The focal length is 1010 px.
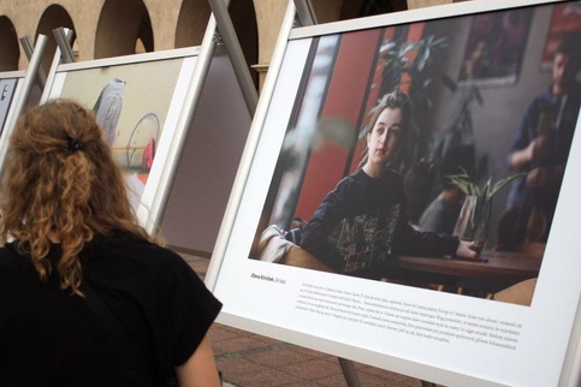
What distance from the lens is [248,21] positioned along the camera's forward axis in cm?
1840

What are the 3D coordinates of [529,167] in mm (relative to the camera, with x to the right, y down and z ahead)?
(550, -59, 2334)

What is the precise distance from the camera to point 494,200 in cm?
239

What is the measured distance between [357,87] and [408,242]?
57 cm

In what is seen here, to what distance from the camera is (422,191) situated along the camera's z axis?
258cm

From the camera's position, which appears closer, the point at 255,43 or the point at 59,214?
the point at 59,214

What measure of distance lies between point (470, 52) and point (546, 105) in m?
0.31

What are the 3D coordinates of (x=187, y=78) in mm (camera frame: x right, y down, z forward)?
(-418, -464, 4097)

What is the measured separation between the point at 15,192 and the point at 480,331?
3.49ft

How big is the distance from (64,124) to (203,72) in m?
2.12

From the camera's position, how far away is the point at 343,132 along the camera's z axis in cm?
292

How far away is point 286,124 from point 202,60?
100 centimetres

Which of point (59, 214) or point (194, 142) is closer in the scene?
point (59, 214)

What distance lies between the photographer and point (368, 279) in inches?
103

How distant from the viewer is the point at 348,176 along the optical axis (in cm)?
284

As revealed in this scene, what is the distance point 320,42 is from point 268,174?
0.44 meters

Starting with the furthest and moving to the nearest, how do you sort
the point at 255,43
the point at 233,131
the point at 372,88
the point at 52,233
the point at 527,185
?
the point at 255,43 → the point at 233,131 → the point at 372,88 → the point at 527,185 → the point at 52,233

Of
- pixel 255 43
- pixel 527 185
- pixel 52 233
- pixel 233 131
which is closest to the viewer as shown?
pixel 52 233

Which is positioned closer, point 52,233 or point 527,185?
point 52,233

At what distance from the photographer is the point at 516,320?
7.26ft

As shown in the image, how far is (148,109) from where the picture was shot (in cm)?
428

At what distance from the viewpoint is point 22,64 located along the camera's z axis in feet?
71.3

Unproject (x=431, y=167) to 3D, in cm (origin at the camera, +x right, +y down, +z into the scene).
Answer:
(36, -7, 258)
